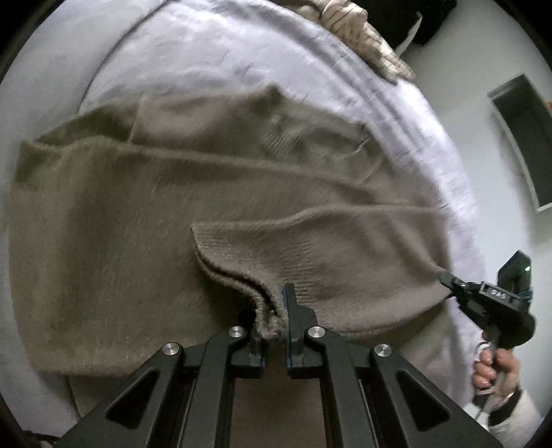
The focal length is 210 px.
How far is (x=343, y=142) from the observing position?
0.188 metres

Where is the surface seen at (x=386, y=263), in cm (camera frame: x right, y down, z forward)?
(9.8, 2.7, 17.3)

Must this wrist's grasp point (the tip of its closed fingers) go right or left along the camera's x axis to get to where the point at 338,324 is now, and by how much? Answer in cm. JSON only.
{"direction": "right", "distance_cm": 4.0}

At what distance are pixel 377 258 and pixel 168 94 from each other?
22.2 centimetres

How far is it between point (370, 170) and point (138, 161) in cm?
20.5

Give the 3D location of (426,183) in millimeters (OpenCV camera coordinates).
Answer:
(229, -78, 263)

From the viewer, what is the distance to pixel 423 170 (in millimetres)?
266

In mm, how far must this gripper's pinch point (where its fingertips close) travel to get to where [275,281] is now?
13

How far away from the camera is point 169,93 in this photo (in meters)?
0.127

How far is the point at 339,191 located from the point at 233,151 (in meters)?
0.089

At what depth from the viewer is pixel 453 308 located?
0.222 m

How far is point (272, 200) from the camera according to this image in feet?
0.457

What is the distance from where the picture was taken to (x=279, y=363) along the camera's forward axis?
11.3 centimetres

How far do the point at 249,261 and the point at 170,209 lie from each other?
2.13 inches

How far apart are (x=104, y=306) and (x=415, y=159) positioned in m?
0.381

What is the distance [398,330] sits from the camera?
165 mm

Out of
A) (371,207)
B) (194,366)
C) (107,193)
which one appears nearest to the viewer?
(194,366)

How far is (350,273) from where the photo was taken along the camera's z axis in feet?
0.490

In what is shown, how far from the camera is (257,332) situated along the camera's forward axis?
0.257 feet

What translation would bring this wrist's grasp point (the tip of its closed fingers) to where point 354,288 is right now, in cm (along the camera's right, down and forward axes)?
(5.7, 0.6, 1.7)

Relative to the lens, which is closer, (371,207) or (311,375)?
(311,375)

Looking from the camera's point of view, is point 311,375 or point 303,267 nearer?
point 311,375

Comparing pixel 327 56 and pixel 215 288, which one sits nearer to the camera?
pixel 215 288

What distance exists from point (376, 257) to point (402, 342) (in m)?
0.095

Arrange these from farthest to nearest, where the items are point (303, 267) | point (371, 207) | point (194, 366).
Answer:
point (371, 207), point (303, 267), point (194, 366)

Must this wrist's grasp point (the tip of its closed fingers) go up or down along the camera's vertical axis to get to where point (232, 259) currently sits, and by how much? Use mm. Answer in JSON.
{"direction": "up", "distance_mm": 20}

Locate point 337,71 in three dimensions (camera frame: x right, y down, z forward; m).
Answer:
(0.082, -0.223, 0.221)
